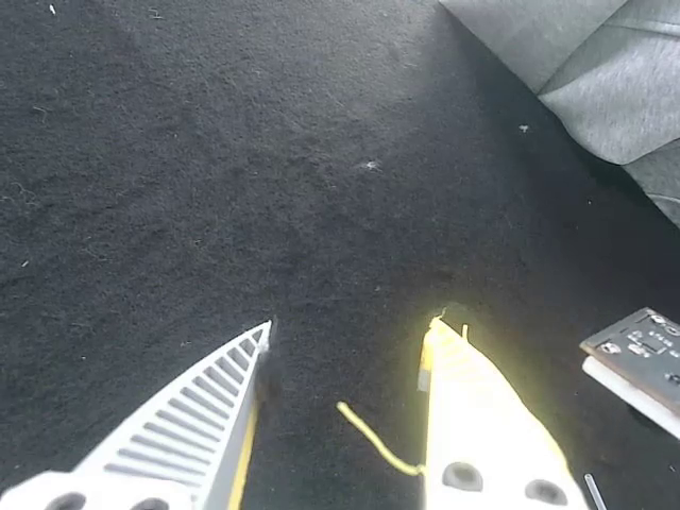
closest between pixel (277, 267) and pixel (461, 168) ... Pixel (277, 267)
pixel (528, 469) compared to pixel (255, 95), nearer ... Pixel (528, 469)
pixel (388, 438) observed depth ... 21.0 cm
pixel (36, 240) camera distance ... 19.9 cm
estimated depth of pixel (128, 360) ... 18.8 cm
real distance pixel (36, 240) to pixel (461, 168) ... 24.6 cm
